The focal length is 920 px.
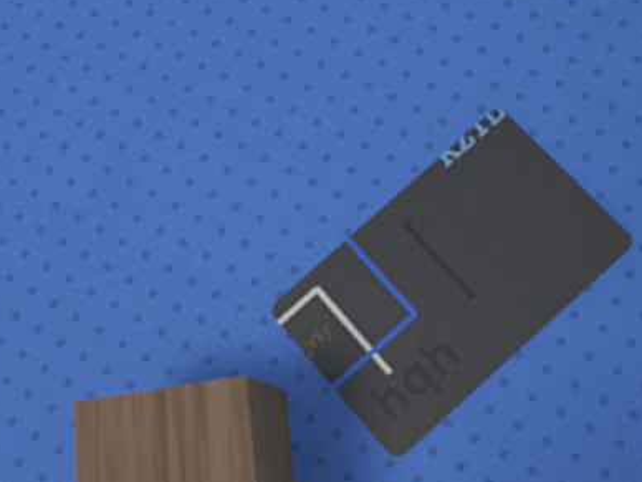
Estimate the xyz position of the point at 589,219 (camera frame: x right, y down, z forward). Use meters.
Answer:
(0.072, -0.006, 0.243)

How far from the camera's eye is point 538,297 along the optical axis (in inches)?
9.48

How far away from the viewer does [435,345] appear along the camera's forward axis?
0.799 feet

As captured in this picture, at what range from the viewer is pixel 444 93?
0.261m

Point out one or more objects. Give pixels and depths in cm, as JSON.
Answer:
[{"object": "card", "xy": [449, 280], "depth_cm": 24.7}]

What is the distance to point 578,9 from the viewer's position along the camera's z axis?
259mm

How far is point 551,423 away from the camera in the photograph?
0.766 ft

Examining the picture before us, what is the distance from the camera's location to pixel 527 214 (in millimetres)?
247

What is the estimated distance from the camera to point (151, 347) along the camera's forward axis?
26.0 centimetres

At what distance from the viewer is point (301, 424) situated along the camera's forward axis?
0.809 feet
